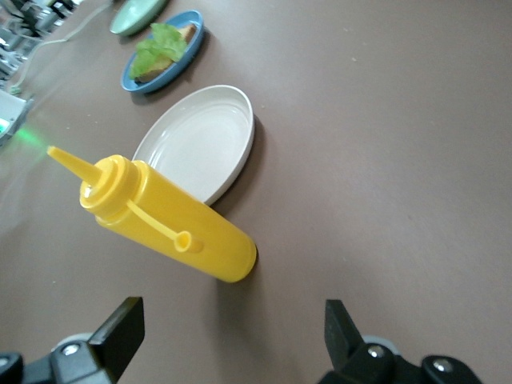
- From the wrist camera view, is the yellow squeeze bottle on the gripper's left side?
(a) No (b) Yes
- (b)
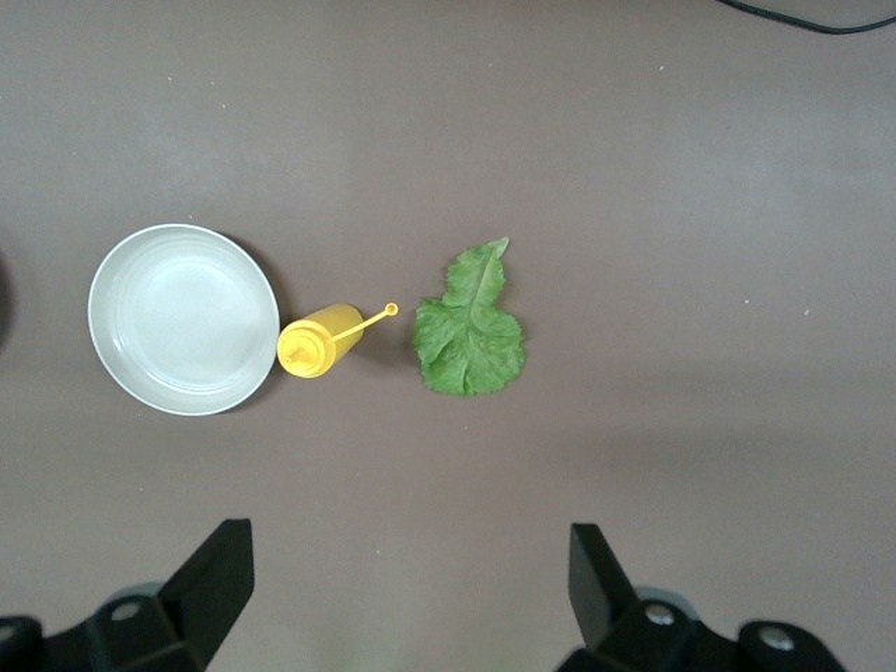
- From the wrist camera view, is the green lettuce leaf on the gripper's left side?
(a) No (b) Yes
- (a)
